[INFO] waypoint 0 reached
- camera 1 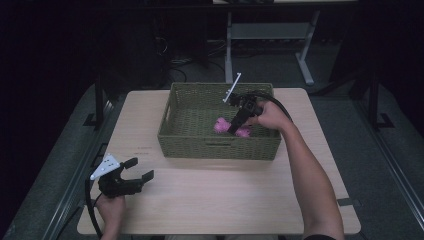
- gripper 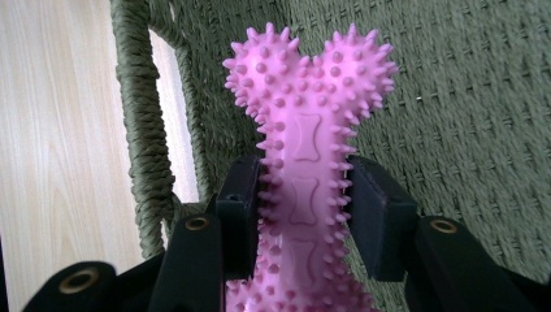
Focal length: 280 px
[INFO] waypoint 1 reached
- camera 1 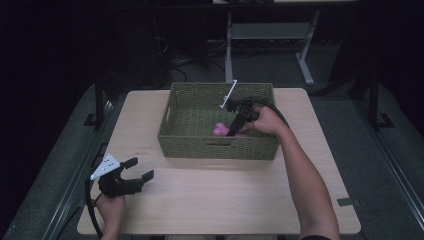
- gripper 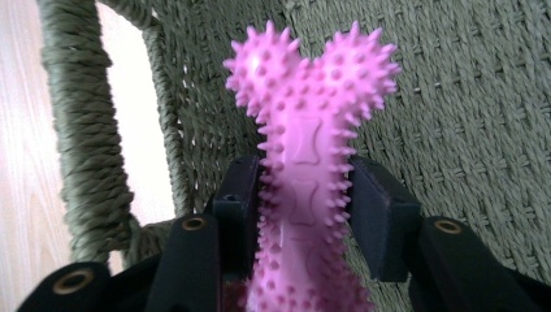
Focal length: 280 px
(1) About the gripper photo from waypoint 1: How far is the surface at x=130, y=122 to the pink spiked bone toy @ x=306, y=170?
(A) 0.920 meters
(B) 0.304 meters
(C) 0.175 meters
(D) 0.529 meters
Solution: C
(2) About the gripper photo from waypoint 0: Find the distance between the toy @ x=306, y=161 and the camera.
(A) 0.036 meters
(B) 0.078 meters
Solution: B
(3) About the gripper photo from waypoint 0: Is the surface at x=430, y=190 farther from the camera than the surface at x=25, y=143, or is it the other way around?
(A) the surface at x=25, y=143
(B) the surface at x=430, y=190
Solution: A
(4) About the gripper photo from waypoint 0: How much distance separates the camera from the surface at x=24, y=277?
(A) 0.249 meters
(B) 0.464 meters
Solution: A
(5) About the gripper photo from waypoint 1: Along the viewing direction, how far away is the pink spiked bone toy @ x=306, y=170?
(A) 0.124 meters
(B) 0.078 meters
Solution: B
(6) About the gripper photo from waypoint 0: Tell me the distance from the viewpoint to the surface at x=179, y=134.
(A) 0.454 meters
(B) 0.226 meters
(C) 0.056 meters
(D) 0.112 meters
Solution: B
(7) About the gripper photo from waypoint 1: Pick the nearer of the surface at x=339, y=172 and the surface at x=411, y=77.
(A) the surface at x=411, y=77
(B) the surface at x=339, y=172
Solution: B
